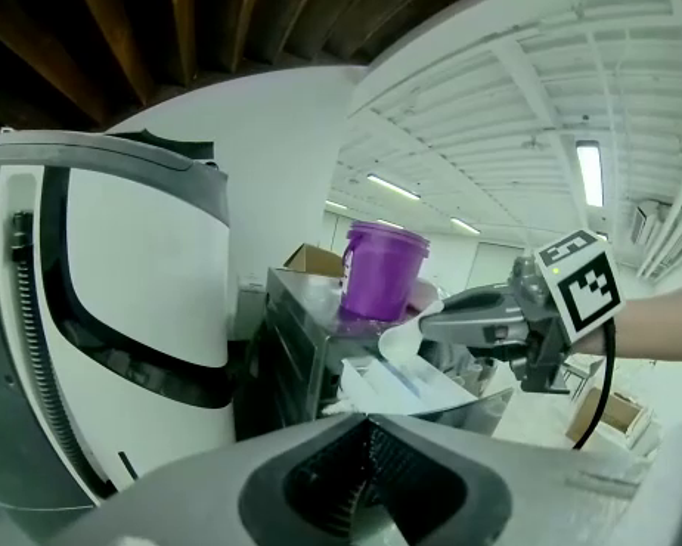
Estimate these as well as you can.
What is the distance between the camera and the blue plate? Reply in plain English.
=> I don't see a blue plate.
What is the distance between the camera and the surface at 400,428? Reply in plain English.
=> From the viewpoint of this photo, the surface at 400,428 is 7.9 cm away.
